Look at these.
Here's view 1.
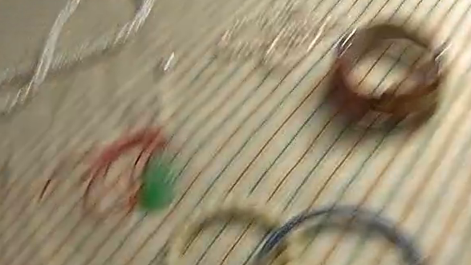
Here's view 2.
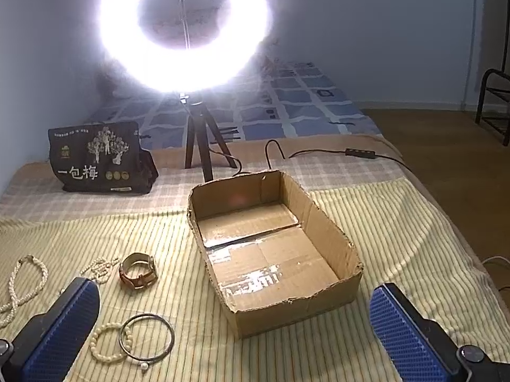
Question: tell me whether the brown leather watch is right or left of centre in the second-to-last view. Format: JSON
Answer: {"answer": "right"}

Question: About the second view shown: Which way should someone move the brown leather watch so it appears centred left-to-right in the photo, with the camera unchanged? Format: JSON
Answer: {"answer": "right"}

